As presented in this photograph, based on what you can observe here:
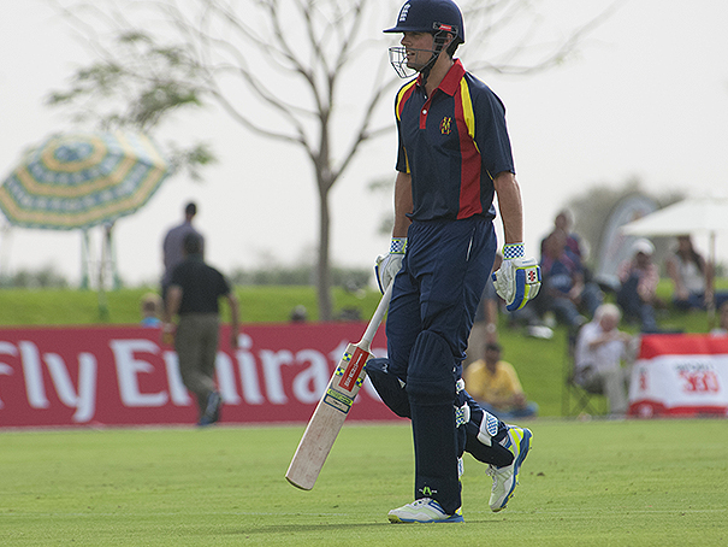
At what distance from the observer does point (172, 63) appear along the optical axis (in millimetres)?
27438

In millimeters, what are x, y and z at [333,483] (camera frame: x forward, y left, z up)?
(7866, 189, -1320)

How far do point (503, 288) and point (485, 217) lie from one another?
1.06 feet

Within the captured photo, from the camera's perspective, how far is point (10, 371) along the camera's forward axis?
16778mm

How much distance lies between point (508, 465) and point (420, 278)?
1009 mm

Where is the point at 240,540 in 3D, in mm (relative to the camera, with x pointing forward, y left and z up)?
(4881, 484, -1041)

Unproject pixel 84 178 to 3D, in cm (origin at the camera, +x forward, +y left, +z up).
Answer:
(2173, 488, 165)

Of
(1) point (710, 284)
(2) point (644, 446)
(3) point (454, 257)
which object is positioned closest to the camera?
(3) point (454, 257)

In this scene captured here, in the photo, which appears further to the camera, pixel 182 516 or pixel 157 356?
pixel 157 356

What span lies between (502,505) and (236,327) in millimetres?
10575

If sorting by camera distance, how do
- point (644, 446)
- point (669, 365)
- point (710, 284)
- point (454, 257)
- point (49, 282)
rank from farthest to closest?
point (49, 282) → point (710, 284) → point (669, 365) → point (644, 446) → point (454, 257)

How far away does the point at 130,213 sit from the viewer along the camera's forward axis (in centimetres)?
2164

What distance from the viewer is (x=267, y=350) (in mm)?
17381

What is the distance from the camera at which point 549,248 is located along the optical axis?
2242cm

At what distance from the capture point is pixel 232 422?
1716 cm

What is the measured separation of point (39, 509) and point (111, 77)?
2231 centimetres

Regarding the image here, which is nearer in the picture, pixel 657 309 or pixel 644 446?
pixel 644 446

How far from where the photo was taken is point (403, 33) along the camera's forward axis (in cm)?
558

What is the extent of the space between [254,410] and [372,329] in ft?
38.7

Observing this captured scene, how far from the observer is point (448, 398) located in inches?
213

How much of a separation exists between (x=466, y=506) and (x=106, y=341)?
1140 cm

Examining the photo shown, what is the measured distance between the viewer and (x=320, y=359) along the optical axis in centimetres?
1746

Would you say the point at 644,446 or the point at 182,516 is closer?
the point at 182,516
